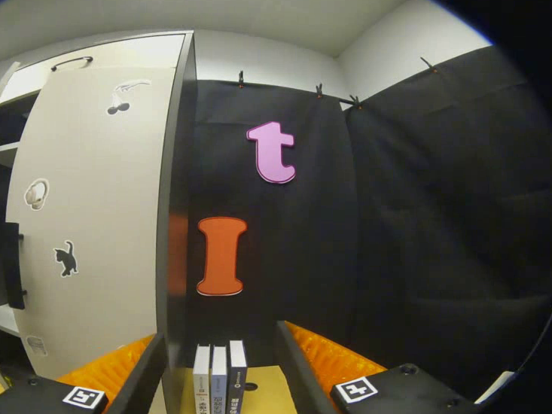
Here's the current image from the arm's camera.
Euclidean the point at (x=303, y=284)–the point at (x=32, y=248) (centimetres): 92.6
sensor-to-point at (x=286, y=250) distance (centimetres): 94.7
which nearer the point at (x=233, y=329) or the point at (x=32, y=248): point at (x=32, y=248)
line length the point at (x=162, y=150) to the point at (x=233, y=329) (centimetres): 82.6
the point at (x=233, y=293) z-depth (centimetres): 86.1
distance between the point at (x=233, y=293) and the point at (x=115, y=322) (centimetres): 59.8
how much farther the point at (x=303, y=284) is than the point at (x=162, y=150) (centimetres): 58.6
the point at (x=115, y=322) depth estimate (centimetres): 29.4
